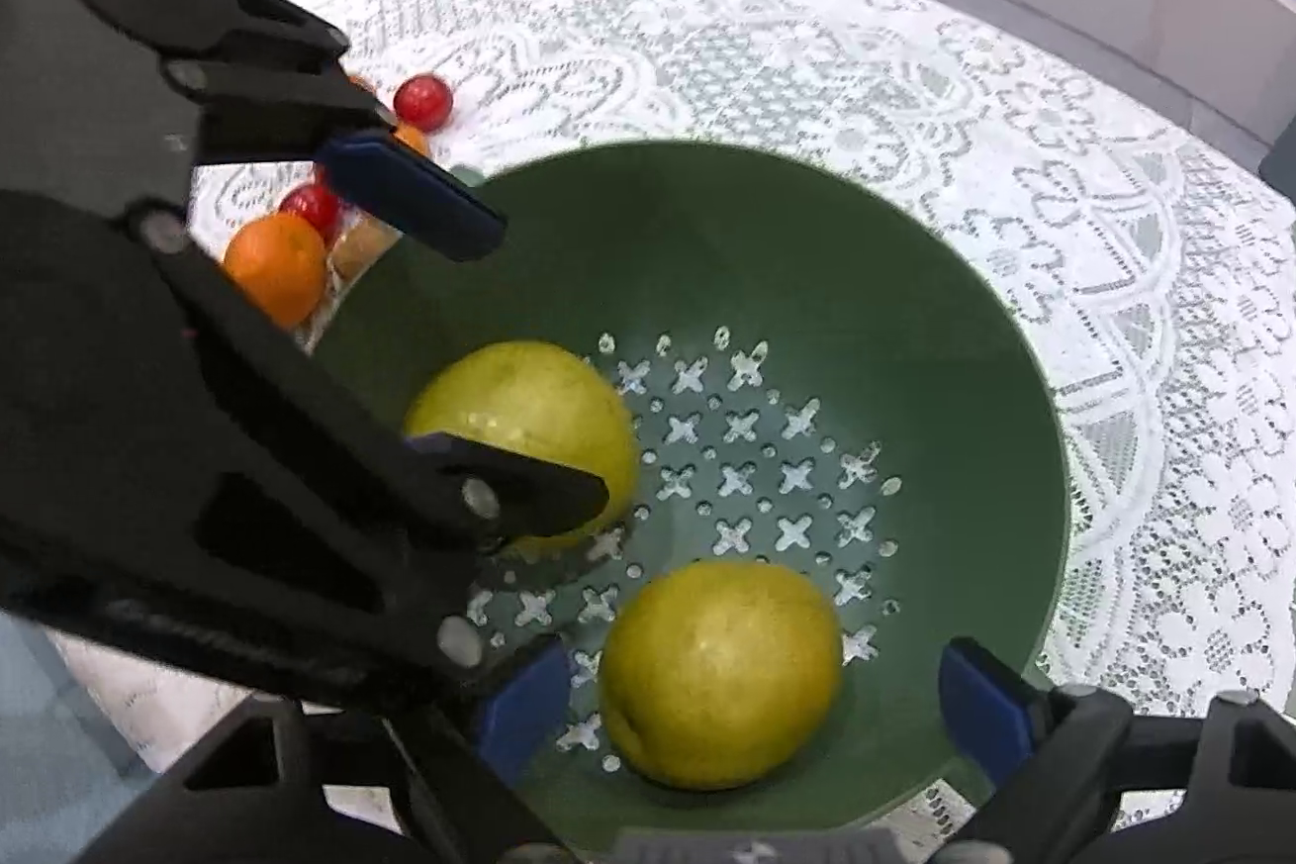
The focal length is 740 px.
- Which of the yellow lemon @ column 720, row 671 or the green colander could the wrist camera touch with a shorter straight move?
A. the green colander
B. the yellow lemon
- B
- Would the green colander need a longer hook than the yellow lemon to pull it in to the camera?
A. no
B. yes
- B
